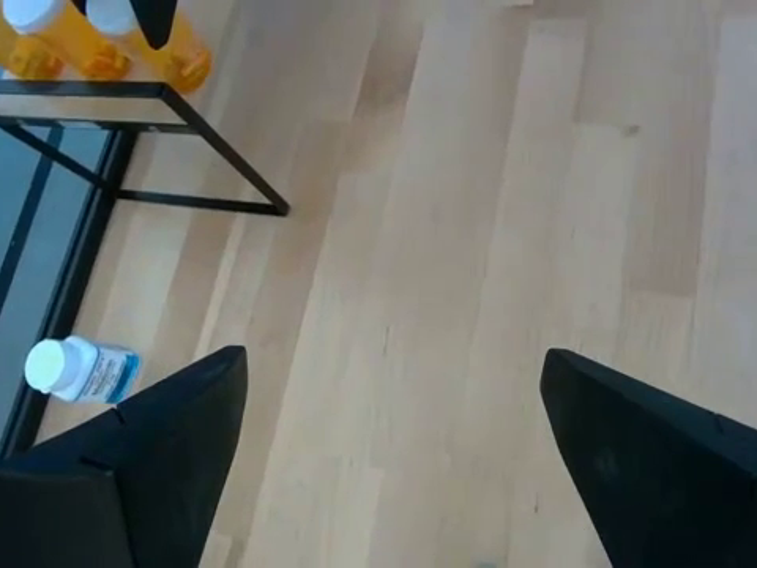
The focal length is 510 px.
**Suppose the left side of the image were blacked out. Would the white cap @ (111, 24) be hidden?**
yes

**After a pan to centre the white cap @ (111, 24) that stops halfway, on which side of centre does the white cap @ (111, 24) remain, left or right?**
left

